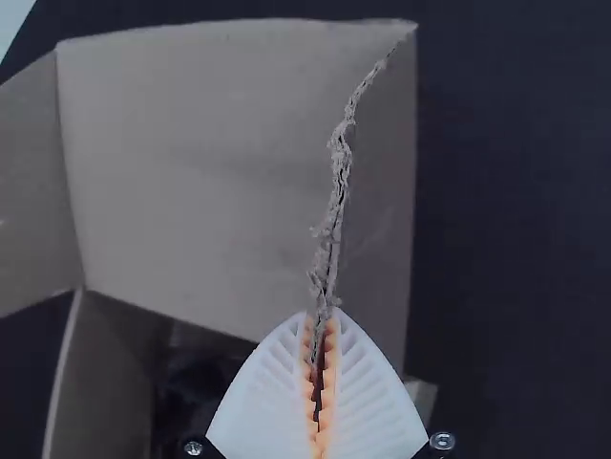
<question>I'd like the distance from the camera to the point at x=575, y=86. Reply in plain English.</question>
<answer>The depth of the point at x=575, y=86 is 29.2cm.</answer>
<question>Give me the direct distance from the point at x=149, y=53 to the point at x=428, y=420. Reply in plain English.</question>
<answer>The distance separating the point at x=149, y=53 and the point at x=428, y=420 is roughly 22.7cm.</answer>
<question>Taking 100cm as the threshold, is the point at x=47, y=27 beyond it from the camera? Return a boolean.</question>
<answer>False</answer>
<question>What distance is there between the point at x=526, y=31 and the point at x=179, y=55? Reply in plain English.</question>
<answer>The estimated distance from the point at x=179, y=55 to the point at x=526, y=31 is 24.5cm.</answer>
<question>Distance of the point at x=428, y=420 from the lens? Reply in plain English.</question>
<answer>From the lens, the point at x=428, y=420 is about 25.7cm away.</answer>
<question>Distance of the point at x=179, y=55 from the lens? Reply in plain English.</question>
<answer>The camera is separated from the point at x=179, y=55 by 20.7cm.</answer>
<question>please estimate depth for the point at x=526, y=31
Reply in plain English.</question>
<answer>Relative to the camera, the point at x=526, y=31 sits at a depth of 31.6cm.</answer>
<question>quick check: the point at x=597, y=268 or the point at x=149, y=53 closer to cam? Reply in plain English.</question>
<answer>Comparing the point at x=597, y=268 with the point at x=149, y=53, the nearer to the camera is the point at x=149, y=53.</answer>
